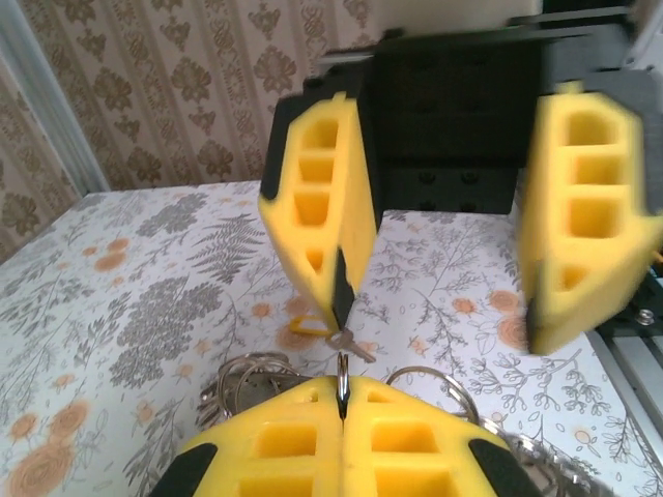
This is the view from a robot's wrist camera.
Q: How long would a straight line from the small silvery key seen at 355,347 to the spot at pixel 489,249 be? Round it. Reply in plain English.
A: 20 centimeters or so.
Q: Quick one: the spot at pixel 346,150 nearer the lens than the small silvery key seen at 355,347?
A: yes
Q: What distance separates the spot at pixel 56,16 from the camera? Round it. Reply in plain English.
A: 61 centimeters or so.
